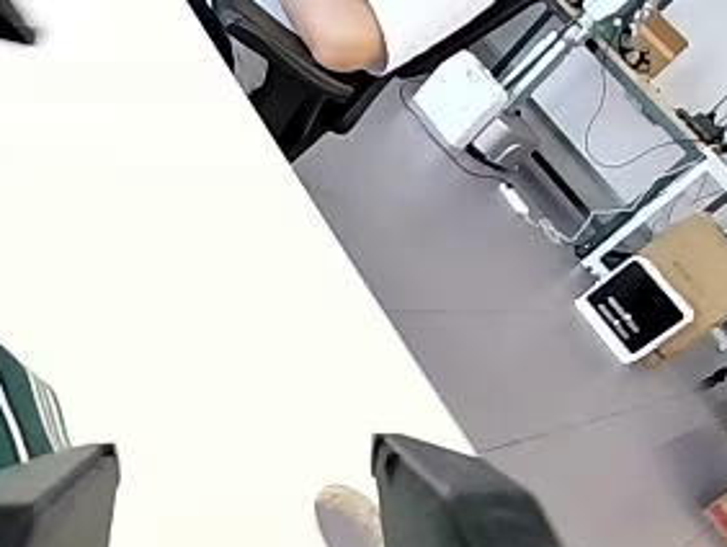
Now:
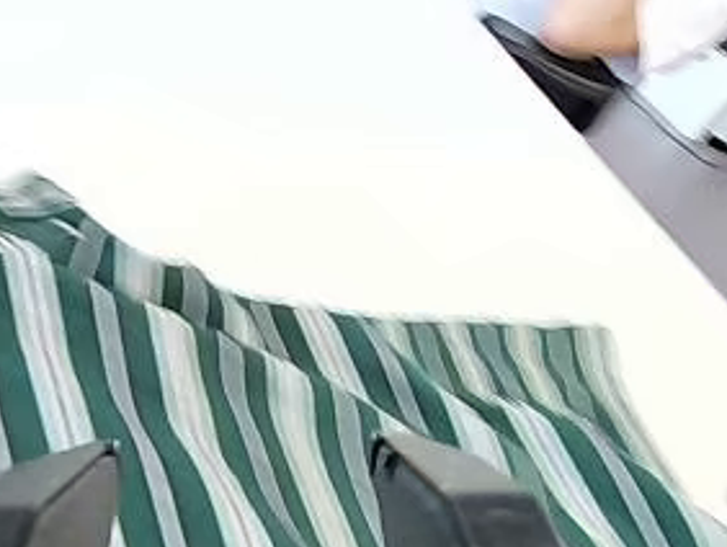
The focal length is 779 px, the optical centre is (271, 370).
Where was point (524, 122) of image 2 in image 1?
[209, 121]
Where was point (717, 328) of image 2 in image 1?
[367, 350]
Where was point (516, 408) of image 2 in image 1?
hidden
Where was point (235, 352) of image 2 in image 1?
moved
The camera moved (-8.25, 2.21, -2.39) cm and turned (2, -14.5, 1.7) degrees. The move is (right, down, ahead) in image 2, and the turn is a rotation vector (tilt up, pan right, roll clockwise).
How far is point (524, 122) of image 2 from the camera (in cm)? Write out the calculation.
Same point in image 1: (209, 121)
Lens distortion: small
With the camera's turn undone = (209, 121) rotated by (-2, 14.5, -1.7) degrees = (400, 147)
Shift in x = 400 - 524 = -124 px
Pixels from centre = 400 - 271 = 129 px
Depth = (focal length · move right - pixels from centre · move ahead) / shift = (779 · (-8.25) - 129 · (-2.39)) / (-124) = (-6426.75 - (-308.31)) / (-124) = -6118.44 / (-124) = 49.3 cm
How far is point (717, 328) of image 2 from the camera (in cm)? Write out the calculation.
Same point in image 1: (367, 350)
Lens distortion: small
With the camera's turn undone = (367, 350) rotated by (-2, 14.5, -1.7) degrees = (578, 371)
Shift in x = 578 - 717 = -139 px
Pixels from centre = 578 - 271 = 307 px
Depth = (focal length · move right - pixels from centre · move ahead) / shift = (779 · (-8.25) - 307 · (-2.39)) / (-139) = (-6426.75 - (-733.73)) / (-139) = -5693.02 / (-139) = 41.0 cm
